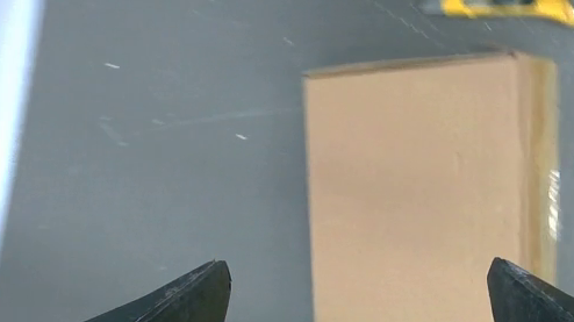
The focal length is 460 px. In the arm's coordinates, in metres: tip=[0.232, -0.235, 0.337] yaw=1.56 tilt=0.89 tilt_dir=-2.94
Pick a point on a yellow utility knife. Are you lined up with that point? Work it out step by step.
Yellow utility knife: pixel (554, 1)
Going straight down, the gripper lands at: (435, 234)
Error right in the picture ≈ 0.107 m
Error up in the picture ≈ 0.213 m
Picture right, in the arm's axes = (cos(yaw), sin(yaw)) = (cos(1.56), sin(1.56)) = (0.011, 1.000)
Picture up, in the arm's axes = (-sin(yaw), cos(yaw)) = (-1.000, 0.011)
Move = error right × picture right + error up × picture up = 0.107 × (0.011, 1.000) + 0.213 × (-1.000, 0.011) = (-0.212, 0.109) m
New position = tip + move = (0.232, -0.235) + (-0.212, 0.109) = (0.020, -0.126) m
Distance to move = √((-0.212)² + 0.109²) = 0.238 m
Lined up (within 0.02 m)? 0.238 ≥ 0.02, so no
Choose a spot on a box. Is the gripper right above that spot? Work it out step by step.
Box: pixel (433, 152)
Going straight down, the gripper lands at: (435, 234)
Error right in the picture ≈ 0.000 m
Error up in the picture ≈ 0.071 m
Picture right, in the arm's axes = (cos(yaw), sin(yaw)) = (cos(1.56), sin(1.56)) = (0.011, 1.000)
Picture up, in the arm's axes = (-sin(yaw), cos(yaw)) = (-1.000, 0.011)
Move = error right × picture right + error up × picture up = 0.000 × (0.011, 1.000) + 0.071 × (-1.000, 0.011) = (-0.071, 0.001) m
New position = tip + move = (0.232, -0.235) + (-0.071, 0.001) = (0.161, -0.234) m
Distance to move = √((-0.071)² + 0.001²) = 0.071 m
Lined up (within 0.02 m)? 0.071 ≥ 0.02, so no
